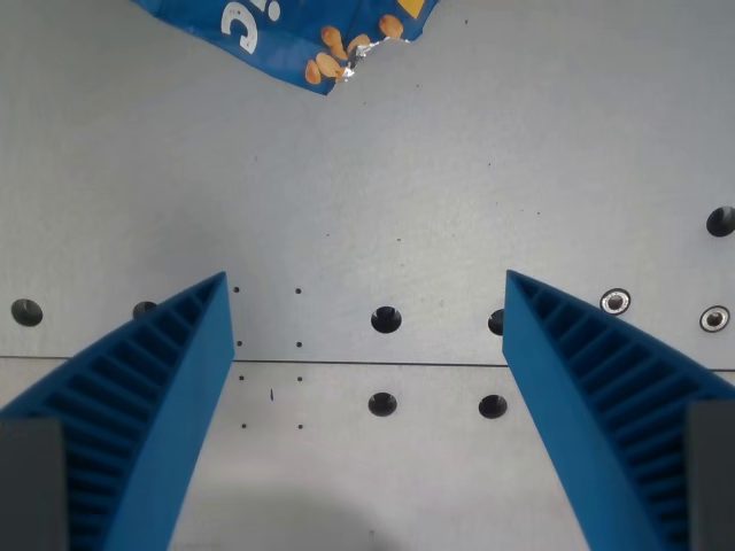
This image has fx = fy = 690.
Pixel (x=555, y=186) and the grey table @ (x=459, y=172) sit about 2.1 inches from each other.
The blue bag @ (x=301, y=32) and pixel (x=706, y=292) sit about 10.7 inches from each other.
Pixel (x=405, y=513) and pixel (x=310, y=507) sit about 2.6 inches from each other.
Pixel (x=301, y=59) and pixel (x=546, y=62) sit about 4.8 inches from each other.
In camera coordinates, the blue bag @ (x=301, y=32) has a depth of 12.6 inches.
Of pixel (x=706, y=292) and pixel (x=546, y=62), the camera is farther from pixel (x=706, y=292).
